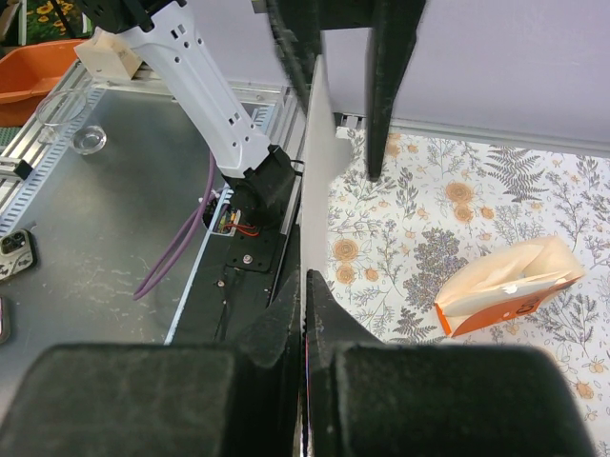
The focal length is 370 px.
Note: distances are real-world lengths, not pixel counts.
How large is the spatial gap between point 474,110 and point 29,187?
0.849 meters

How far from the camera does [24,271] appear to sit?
0.588 metres

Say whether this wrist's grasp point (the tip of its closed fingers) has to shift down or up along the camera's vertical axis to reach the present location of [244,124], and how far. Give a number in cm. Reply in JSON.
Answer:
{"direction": "up", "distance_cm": 15.1}

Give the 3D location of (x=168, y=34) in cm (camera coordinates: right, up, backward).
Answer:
(-13.7, 19.3, -36.0)

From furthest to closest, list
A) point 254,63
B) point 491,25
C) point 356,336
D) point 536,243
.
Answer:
point 254,63 > point 491,25 > point 536,243 > point 356,336

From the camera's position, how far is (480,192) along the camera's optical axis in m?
0.623

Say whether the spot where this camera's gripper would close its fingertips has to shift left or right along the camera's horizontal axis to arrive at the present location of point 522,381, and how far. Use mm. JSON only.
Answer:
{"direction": "right", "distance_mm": 20}

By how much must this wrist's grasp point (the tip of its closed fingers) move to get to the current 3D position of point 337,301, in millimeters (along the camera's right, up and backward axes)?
(44, -81, -395)

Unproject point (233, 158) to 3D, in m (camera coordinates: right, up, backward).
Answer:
(-0.092, 0.091, -0.457)

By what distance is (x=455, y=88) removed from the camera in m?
0.685

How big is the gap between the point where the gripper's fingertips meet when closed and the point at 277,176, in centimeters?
36.7

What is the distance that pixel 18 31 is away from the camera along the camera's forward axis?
1.791 metres

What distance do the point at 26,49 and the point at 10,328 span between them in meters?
1.110

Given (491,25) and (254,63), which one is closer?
(491,25)

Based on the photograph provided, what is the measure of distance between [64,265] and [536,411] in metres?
0.697

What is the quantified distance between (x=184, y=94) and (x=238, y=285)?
0.279m

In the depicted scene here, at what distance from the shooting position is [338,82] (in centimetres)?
73.5

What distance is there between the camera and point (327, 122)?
160mm

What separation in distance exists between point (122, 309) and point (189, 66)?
0.365m

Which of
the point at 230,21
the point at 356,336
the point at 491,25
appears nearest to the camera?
the point at 356,336

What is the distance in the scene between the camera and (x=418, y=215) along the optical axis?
60.8 centimetres

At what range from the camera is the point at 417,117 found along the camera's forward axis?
745 mm

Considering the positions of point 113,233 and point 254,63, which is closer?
point 113,233

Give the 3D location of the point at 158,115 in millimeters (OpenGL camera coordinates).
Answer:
(-303, 237, -751)

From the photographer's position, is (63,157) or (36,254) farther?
(63,157)

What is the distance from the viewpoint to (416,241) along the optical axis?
1.920 feet

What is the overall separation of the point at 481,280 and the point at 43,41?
221.8cm
